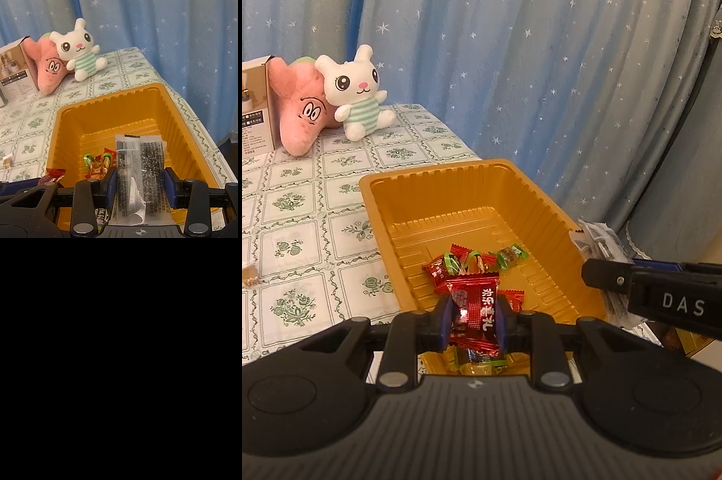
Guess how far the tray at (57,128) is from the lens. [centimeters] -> 34.0 cm
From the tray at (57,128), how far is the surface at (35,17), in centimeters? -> 68.8 cm
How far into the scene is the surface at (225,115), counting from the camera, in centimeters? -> 99.5 cm
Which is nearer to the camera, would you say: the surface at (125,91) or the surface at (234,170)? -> the surface at (125,91)
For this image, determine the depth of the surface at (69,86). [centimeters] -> 59.4 cm
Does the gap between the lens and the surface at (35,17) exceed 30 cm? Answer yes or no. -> yes
